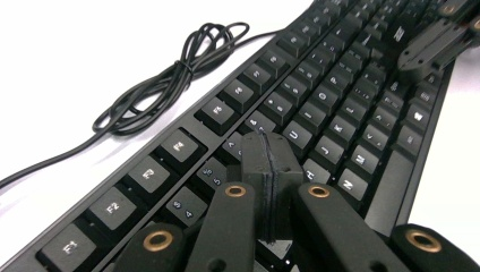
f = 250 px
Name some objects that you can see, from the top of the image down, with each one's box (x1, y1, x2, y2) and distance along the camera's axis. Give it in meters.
1. black computer keyboard: [1, 0, 452, 271], 0.162 m
2. black coiled cable: [0, 23, 276, 188], 0.179 m

